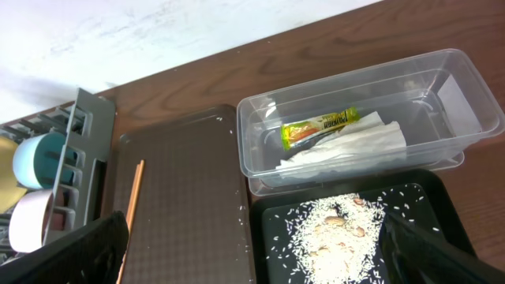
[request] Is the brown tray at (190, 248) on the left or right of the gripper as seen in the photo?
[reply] For the brown tray at (190, 248), it's left.
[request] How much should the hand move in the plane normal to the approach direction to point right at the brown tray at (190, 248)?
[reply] It's 103 millimetres left and 275 millimetres down.
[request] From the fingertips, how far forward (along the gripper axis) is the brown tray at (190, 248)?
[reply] 246 millimetres ahead.
